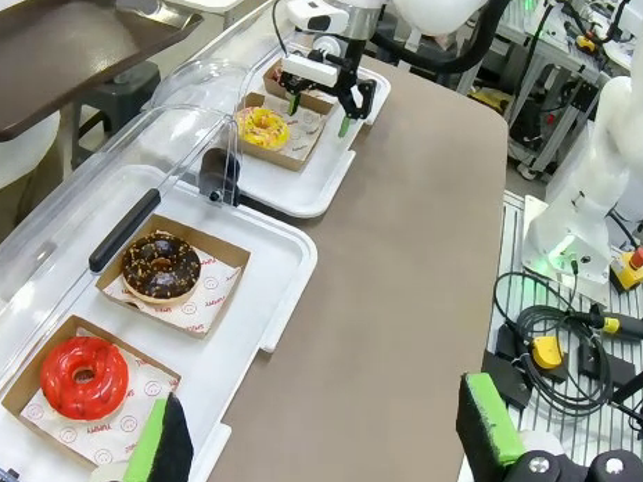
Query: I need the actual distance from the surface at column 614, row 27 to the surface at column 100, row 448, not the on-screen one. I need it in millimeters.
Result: Around 2647 mm
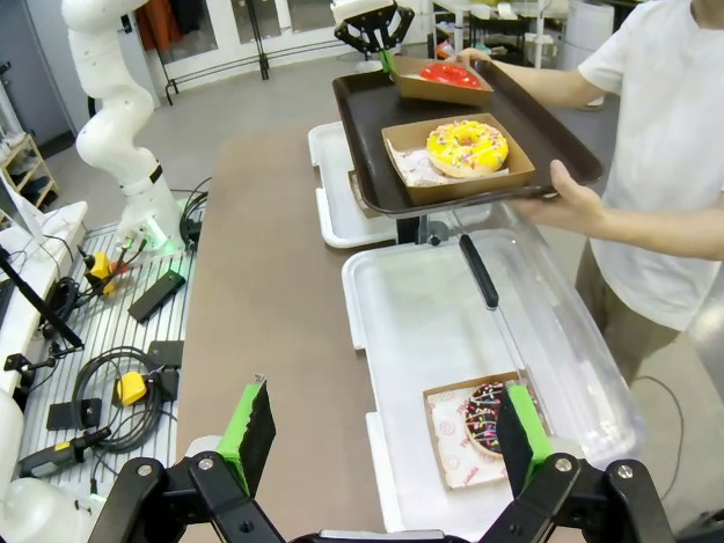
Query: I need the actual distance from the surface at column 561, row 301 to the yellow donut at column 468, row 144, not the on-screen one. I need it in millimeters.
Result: Around 268 mm
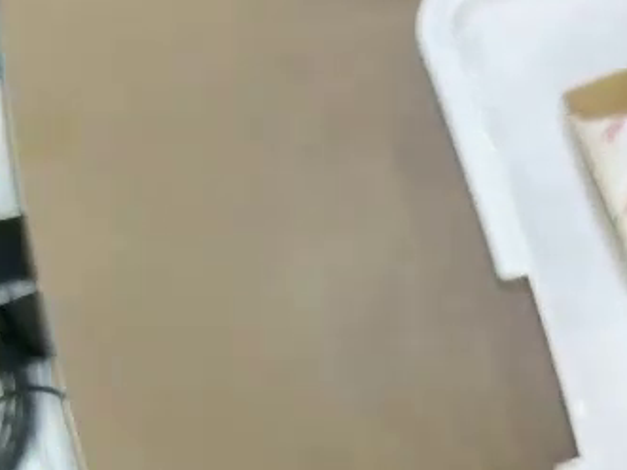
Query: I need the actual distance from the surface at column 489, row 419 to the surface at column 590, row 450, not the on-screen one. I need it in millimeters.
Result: Around 57 mm
